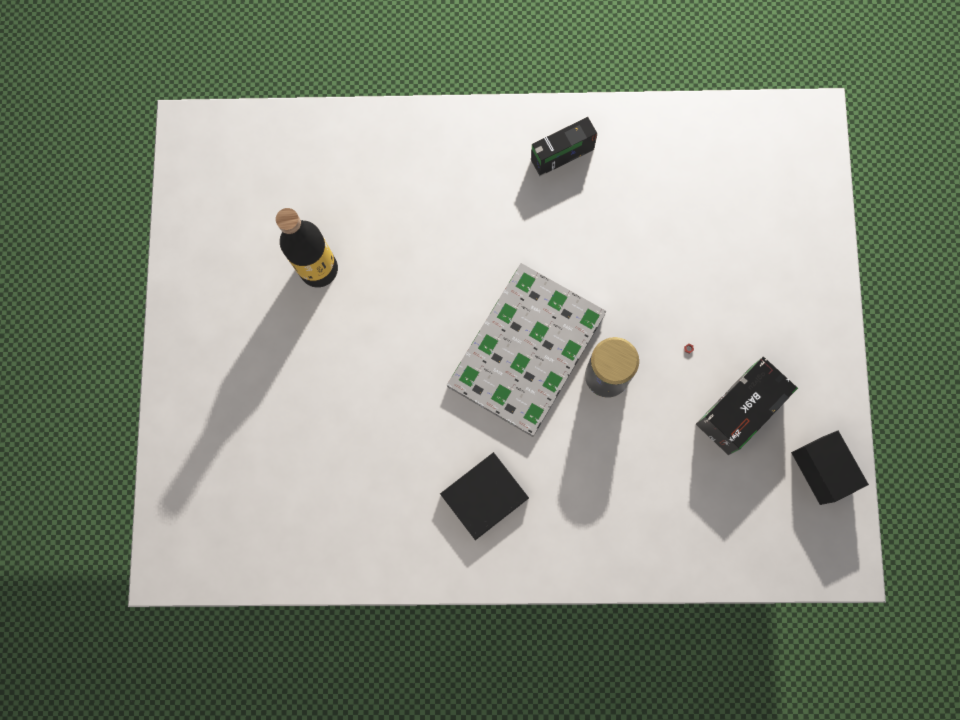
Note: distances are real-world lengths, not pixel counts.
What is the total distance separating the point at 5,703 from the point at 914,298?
7.325 ft

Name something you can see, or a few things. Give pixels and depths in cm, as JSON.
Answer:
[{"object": "book", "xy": [526, 349], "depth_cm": 152.3}, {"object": "box", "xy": [563, 146], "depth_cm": 153.8}]

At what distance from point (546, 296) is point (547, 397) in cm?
15.2

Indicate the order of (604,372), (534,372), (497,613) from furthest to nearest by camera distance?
(497,613)
(534,372)
(604,372)

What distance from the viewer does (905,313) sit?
2.385 metres

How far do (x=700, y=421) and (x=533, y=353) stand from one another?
0.259 meters

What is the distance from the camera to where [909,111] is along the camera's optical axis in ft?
8.138

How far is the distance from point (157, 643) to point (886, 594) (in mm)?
1604

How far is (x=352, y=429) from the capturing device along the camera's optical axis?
152.8 cm

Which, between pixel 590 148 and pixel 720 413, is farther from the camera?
pixel 590 148

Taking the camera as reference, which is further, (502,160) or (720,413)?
(502,160)

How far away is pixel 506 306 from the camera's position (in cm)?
153.7

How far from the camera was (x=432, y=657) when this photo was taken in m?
2.263

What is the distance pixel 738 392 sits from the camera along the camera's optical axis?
1.445 meters

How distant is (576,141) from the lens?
5.050 ft

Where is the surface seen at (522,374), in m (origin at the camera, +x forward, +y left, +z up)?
(1.516, -0.062, -0.021)

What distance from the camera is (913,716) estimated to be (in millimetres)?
2214

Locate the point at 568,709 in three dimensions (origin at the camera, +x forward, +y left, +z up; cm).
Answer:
(223.5, -19.1, -75.4)
